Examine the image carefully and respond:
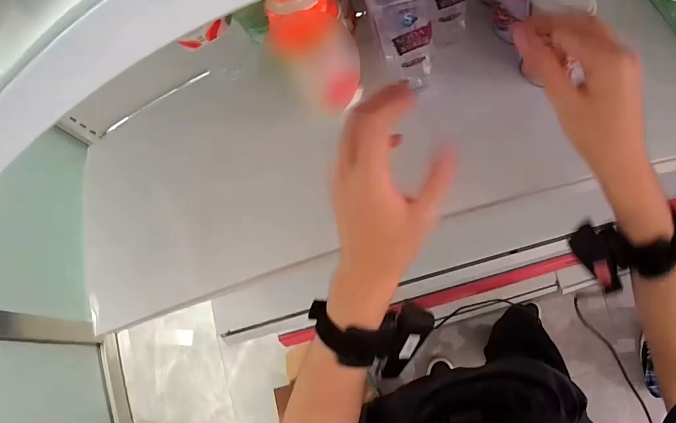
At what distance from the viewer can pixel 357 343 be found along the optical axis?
0.31 metres

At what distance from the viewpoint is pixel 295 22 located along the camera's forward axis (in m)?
0.36

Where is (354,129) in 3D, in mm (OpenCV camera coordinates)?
(11, -58, 280)

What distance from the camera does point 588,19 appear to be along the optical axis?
0.22 m

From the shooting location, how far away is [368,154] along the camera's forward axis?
0.27 metres

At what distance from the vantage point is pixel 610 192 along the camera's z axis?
23.5cm

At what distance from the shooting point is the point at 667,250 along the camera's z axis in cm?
22.5

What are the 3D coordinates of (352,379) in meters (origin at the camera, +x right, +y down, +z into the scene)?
(0.011, 0.142, 0.320)

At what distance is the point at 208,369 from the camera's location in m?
1.63

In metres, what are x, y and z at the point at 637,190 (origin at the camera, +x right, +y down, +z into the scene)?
(0.204, -0.026, 0.222)

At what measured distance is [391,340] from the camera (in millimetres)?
318

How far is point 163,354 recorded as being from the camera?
174.4 centimetres
